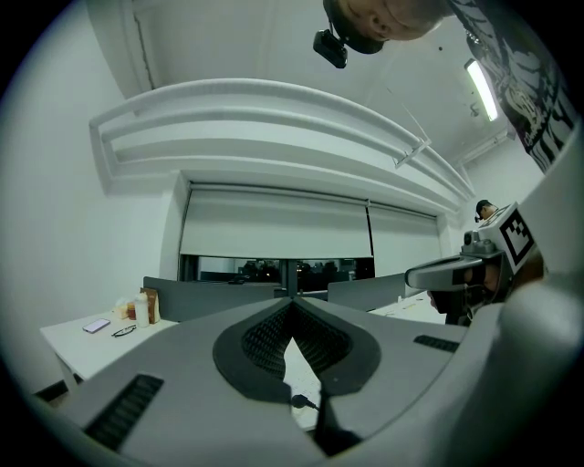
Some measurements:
Query: Is the camera closer to the spot at (237, 242) than to the spot at (343, 231)?
Result: yes
Query: Compare the depth of the spot at (307, 261) and the spot at (172, 264); which is closer to the camera?
Result: spot at (172, 264)
Query: More than 0.04m between the camera and the spot at (281, 324)?
Result: yes
Query: Work out how far the spot at (318, 153) is from the camera's viewpoint. I need it in metres.
Result: 1.03
